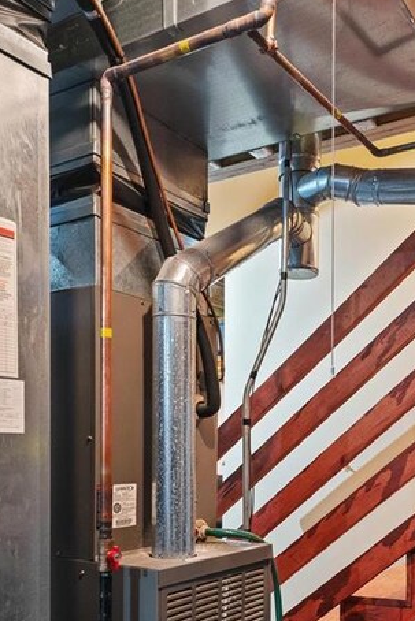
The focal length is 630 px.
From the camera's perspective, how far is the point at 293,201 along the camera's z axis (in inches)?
96.7

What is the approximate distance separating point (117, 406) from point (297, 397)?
1.86 m

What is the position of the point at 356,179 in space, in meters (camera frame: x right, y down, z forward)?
(0.54, -0.45, 2.35)

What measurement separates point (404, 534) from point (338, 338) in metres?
1.37

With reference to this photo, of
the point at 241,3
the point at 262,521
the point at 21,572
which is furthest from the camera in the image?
the point at 262,521

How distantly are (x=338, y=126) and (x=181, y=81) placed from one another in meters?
0.85

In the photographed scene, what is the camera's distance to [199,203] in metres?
2.33

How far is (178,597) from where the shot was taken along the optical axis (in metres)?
1.49

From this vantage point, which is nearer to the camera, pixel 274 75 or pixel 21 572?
pixel 21 572

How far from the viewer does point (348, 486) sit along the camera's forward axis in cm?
312

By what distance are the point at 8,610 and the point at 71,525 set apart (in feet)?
1.50

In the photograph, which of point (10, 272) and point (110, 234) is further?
point (110, 234)

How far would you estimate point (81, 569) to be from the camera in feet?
5.49

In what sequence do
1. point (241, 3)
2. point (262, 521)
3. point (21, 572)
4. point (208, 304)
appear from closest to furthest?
point (21, 572)
point (241, 3)
point (208, 304)
point (262, 521)

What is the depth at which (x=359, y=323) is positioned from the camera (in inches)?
130

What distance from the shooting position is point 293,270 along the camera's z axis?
8.51 feet

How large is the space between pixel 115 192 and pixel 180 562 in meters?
1.04

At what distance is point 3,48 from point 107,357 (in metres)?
0.65

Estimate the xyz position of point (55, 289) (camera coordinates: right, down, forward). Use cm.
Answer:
(-41, -4, 189)

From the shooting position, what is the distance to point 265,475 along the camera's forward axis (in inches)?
139

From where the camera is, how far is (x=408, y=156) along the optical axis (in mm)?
3173

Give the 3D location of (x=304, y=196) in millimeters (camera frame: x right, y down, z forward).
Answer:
(365, -401, 2432)
